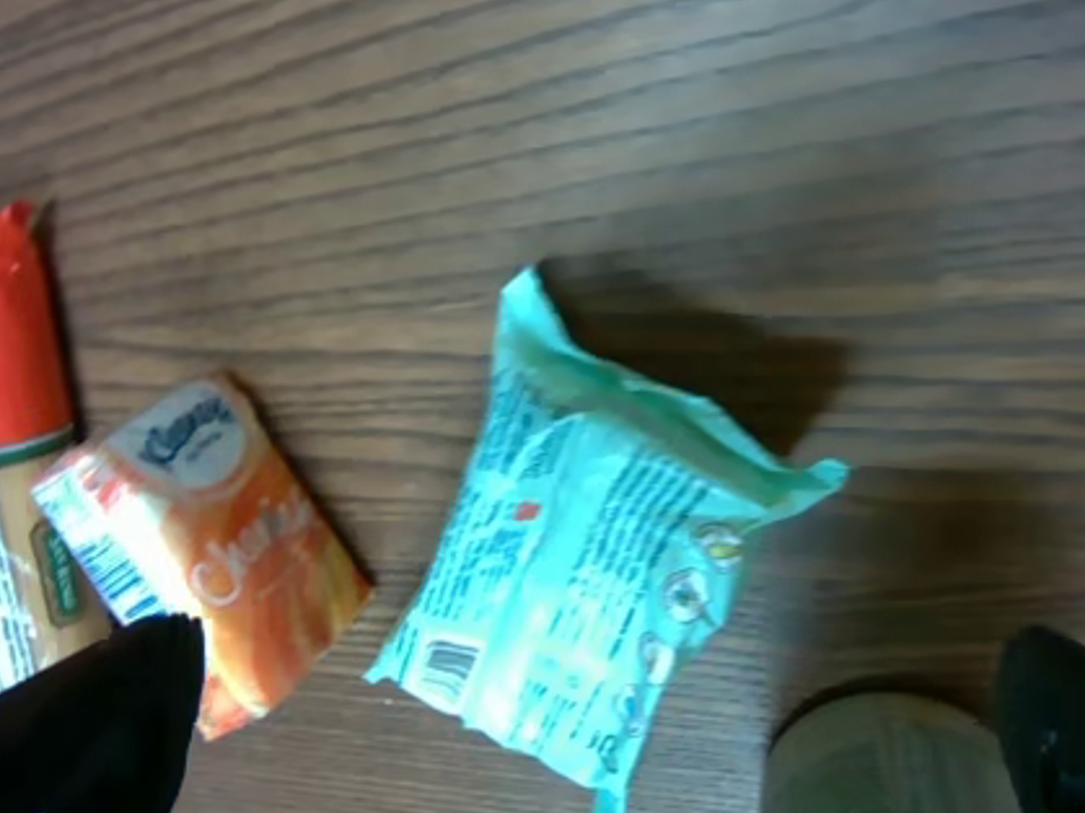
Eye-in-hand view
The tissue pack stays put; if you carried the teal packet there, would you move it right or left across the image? left
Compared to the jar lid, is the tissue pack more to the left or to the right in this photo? left
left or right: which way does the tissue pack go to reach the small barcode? right
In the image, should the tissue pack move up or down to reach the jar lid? down
